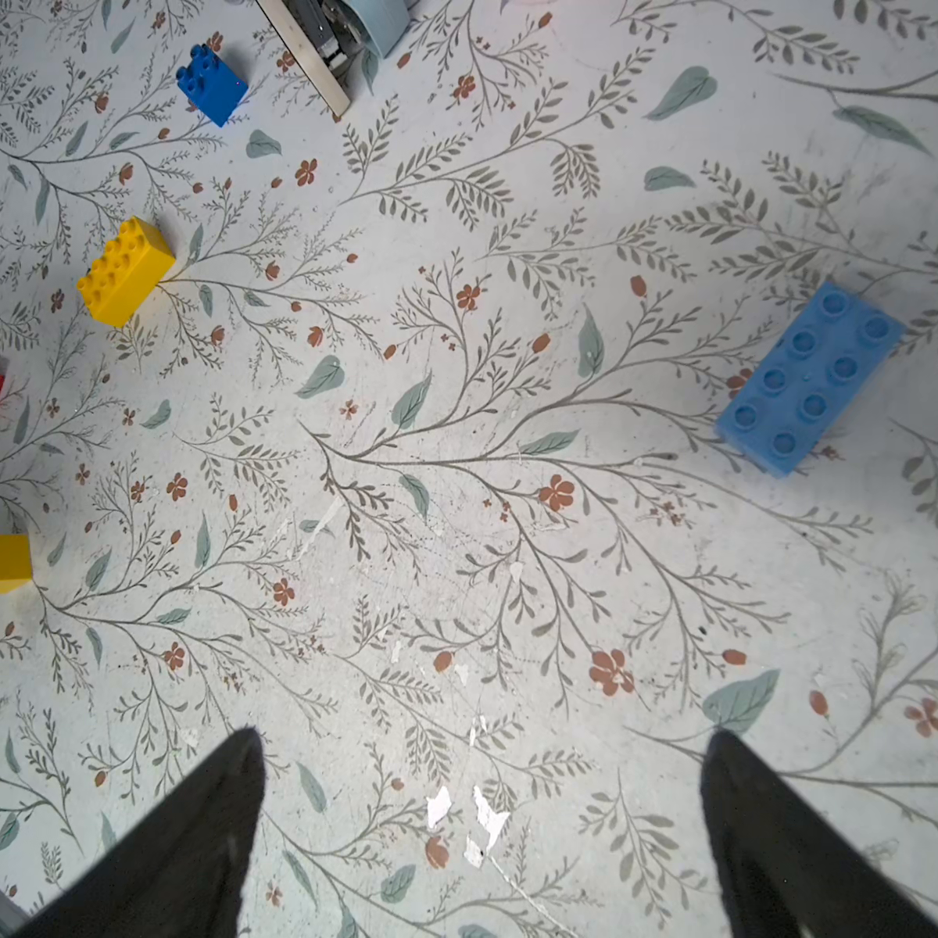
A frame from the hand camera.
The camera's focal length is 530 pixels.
- what sideways move puts the gripper in line with the yellow brick seen at (x=137, y=259), in centimeters?
- 23.1cm left or so.
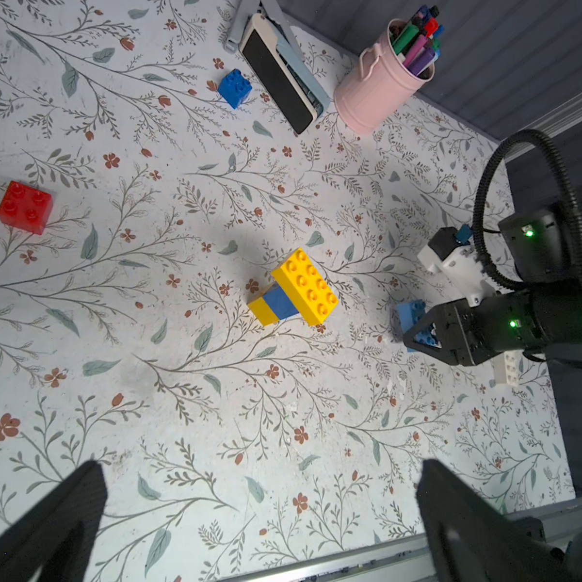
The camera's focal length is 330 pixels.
- what sideways move puts the gripper in line with the yellow brick seen at (x=303, y=283), in centimeters?
- 4.1cm right or so.
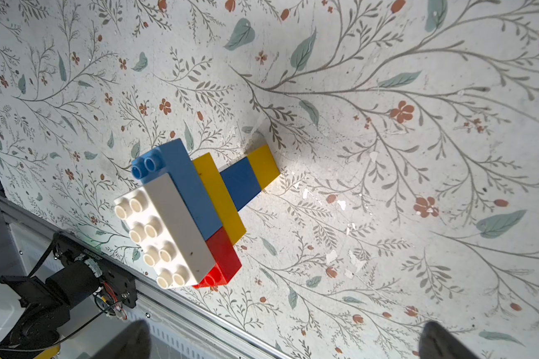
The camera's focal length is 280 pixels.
- what sideways move puts the gripper in line with the blue building block seen at (x=239, y=178), in centimeters?
- 4.0cm left or so.
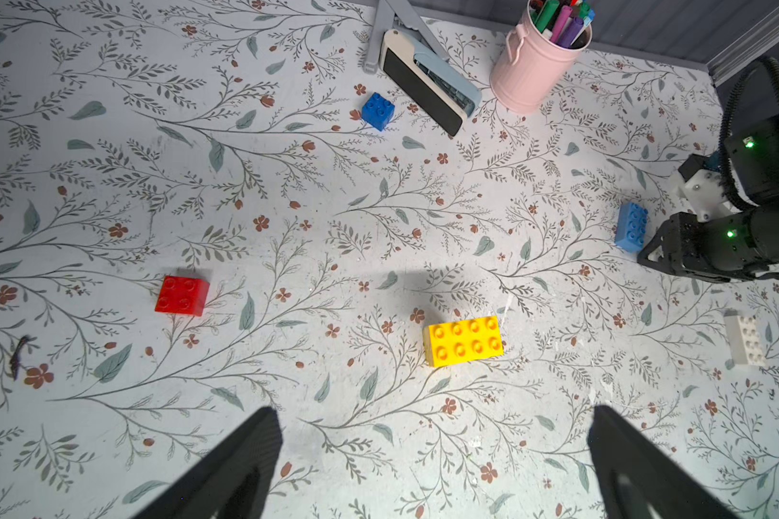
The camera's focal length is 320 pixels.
- what sideways move puts the gripper in line with the yellow brick seen at (x=469, y=340), in centimeters?
- 3.3cm right or so.
